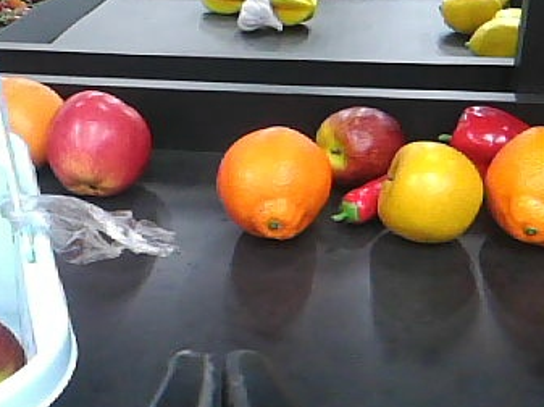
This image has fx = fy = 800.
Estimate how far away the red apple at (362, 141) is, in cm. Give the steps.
Real size ≈ 6.8 cm
Endpoints: (347, 108), (377, 174)
Size in pixels = sqrt((377 - 347)^2 + (174 - 108)^2) = 72 px
Distance from the camera = focal length * real size / size in pixels = 800 * 6.8 / 72 = 75.6 cm
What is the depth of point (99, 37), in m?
1.216
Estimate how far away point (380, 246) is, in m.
0.666
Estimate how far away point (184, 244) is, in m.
0.676
